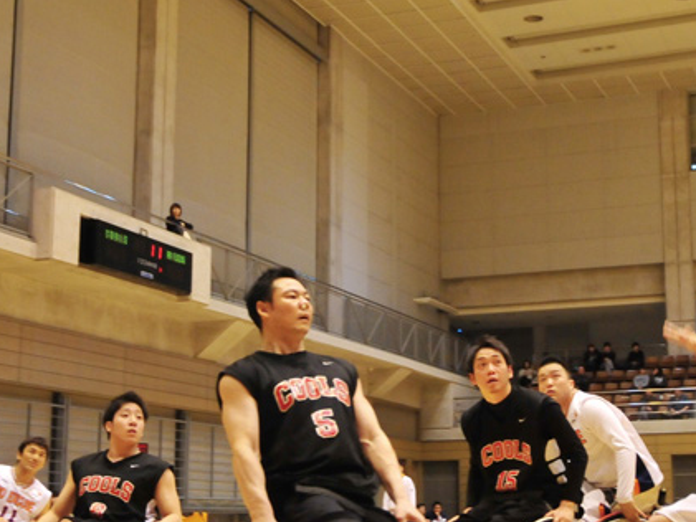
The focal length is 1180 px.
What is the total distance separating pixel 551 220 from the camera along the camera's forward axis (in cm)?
2374

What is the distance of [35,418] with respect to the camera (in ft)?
46.5

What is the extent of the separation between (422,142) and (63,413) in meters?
11.7

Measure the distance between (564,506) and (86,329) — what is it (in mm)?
10329

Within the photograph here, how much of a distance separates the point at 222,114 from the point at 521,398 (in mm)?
12922

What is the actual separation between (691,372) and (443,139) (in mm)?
7298

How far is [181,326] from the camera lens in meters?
16.5

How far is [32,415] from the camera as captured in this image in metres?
14.1

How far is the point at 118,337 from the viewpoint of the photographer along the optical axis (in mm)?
15206

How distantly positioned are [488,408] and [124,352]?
10.5 meters

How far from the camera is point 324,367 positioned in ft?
12.8

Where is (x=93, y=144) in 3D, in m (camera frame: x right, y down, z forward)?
(-3.14, -1.45, 15.04)

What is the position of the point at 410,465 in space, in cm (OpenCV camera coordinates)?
(120, 386, 2231)

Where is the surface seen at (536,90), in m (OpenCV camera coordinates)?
(3.73, -3.39, 23.18)

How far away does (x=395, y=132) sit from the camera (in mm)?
22994

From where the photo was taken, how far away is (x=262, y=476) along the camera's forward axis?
351cm

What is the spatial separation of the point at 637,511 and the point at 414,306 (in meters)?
17.9

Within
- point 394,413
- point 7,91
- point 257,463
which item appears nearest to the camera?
point 257,463

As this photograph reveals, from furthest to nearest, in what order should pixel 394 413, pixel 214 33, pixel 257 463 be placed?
1. pixel 394 413
2. pixel 214 33
3. pixel 257 463

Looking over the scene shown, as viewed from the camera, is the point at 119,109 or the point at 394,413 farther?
the point at 394,413

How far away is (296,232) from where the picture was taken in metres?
19.6

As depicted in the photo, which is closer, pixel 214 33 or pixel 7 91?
pixel 7 91

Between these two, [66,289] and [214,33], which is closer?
[66,289]
